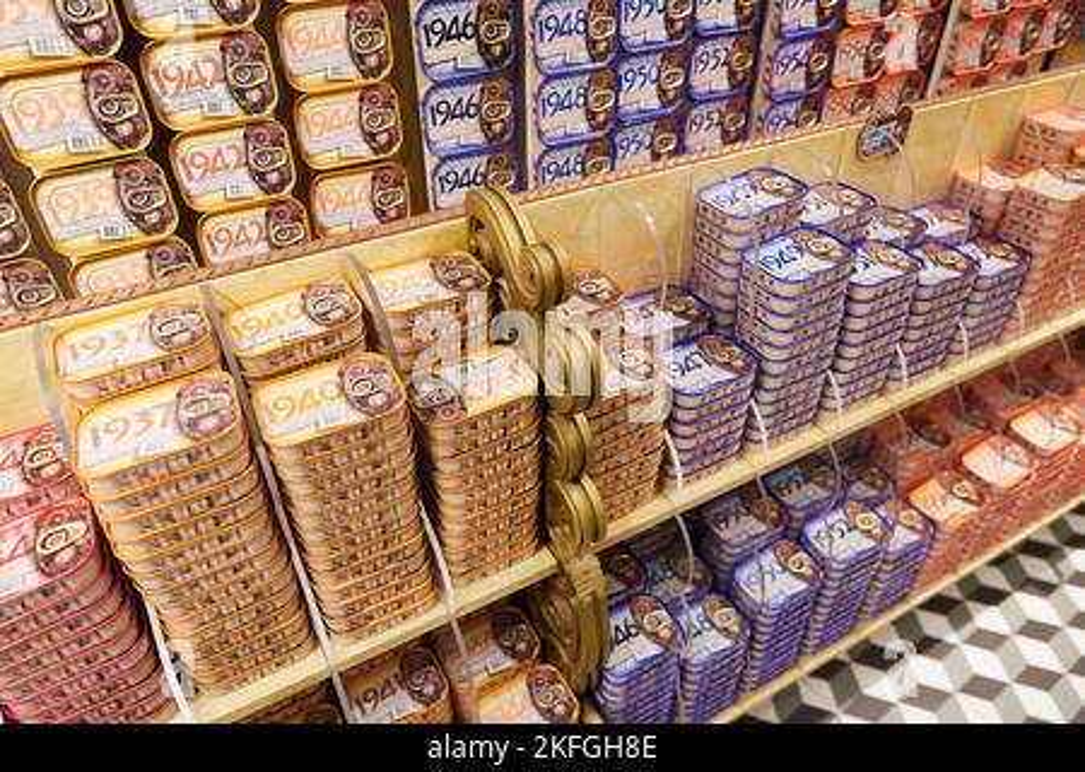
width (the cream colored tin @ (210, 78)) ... 10cm
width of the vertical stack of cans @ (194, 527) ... 11cm
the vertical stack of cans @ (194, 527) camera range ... 65cm
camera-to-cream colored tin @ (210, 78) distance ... 73cm
